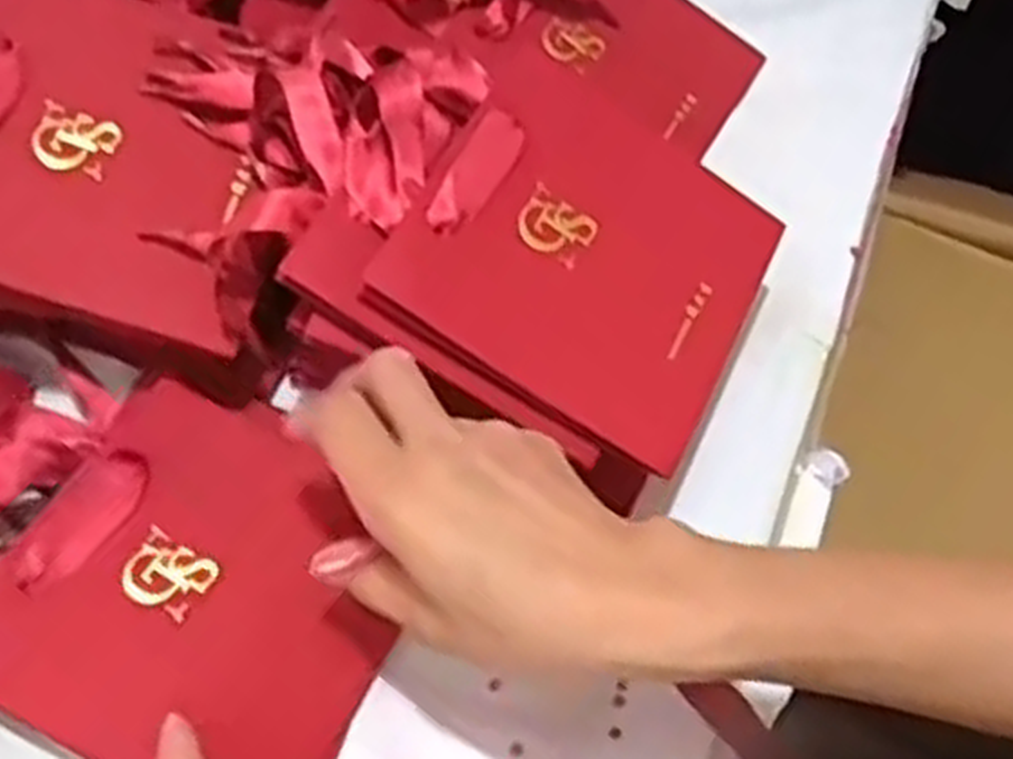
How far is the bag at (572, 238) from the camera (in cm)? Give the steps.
Edge pixels: (393, 232), (698, 422)
Actual size ≈ 14.7 cm
Apparent size = √((698 - 393)² + (422 - 232)²) = 359 px
Focal length ≈ 1190 px
Depth = focal length · actual size / apparent size = 1190 · 14.7 / 359 = 48.7 cm
